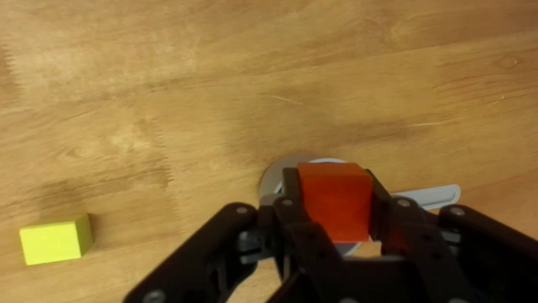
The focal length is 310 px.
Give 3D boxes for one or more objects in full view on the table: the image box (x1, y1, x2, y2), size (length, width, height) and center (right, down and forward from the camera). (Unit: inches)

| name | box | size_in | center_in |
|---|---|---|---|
| yellow cube | [19, 214, 93, 265] | [1.5, 1.2, 1.1] | [-6.0, 2.3, 9.0] |

